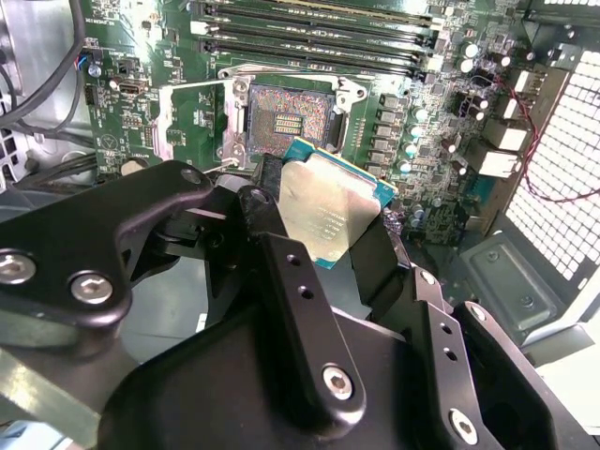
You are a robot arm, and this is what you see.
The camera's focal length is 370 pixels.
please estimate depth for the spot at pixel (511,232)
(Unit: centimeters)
The range from the camera to the spot at pixel (511,232) is 26.0 centimeters.
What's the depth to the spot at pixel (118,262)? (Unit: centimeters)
The depth of the spot at pixel (118,262) is 6.9 centimeters.
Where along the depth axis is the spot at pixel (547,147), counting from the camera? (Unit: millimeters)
The range from the camera to the spot at pixel (547,147) is 234 millimeters.
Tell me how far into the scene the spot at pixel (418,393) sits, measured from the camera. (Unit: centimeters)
In this image, the depth of the spot at pixel (418,393) is roughly 7.6 centimeters.
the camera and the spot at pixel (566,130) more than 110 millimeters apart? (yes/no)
yes
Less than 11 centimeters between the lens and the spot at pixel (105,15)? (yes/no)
no
